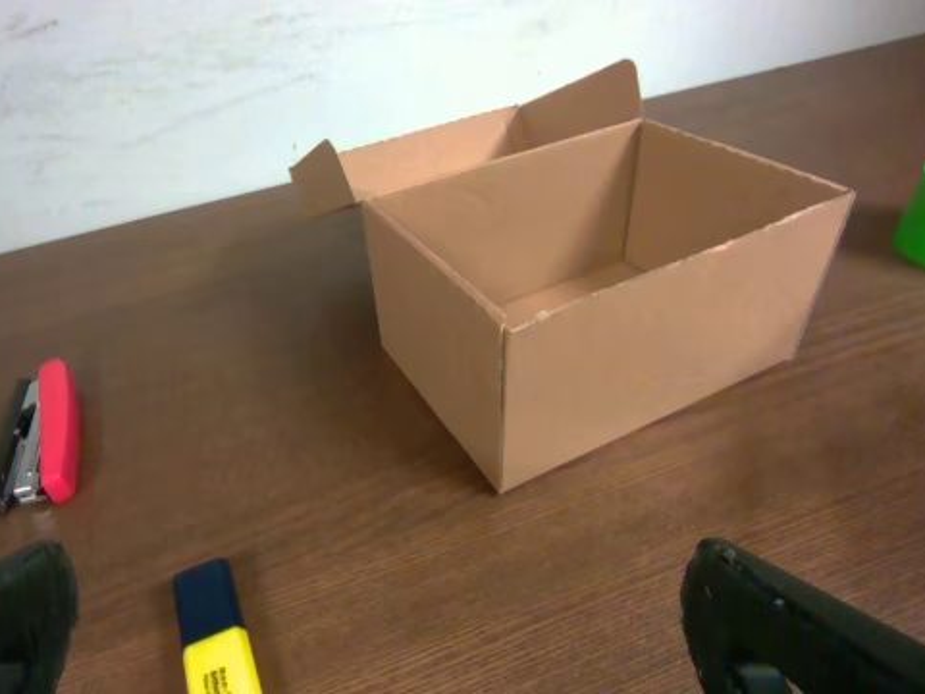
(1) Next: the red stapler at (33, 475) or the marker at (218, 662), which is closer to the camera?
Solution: marker
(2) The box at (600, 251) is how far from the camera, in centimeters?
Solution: 42.7
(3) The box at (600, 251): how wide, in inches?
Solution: 8.7
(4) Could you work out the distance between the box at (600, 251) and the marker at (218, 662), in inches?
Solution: 13.4
